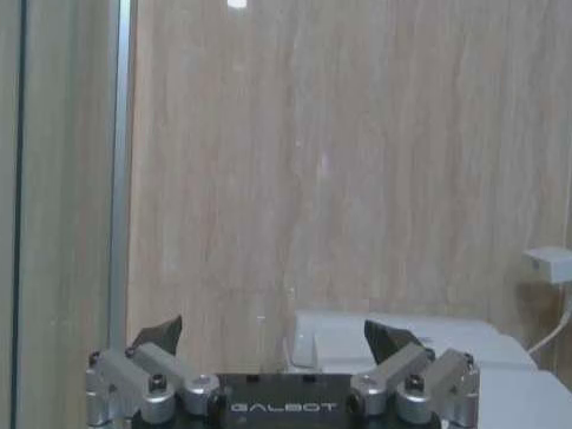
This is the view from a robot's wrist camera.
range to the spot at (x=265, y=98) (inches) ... 35.3
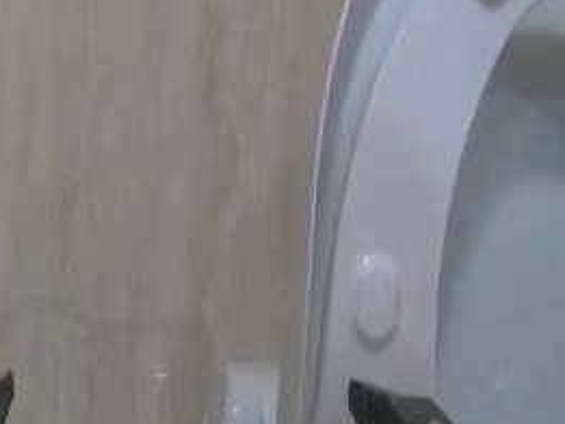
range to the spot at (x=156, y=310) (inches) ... 34.4
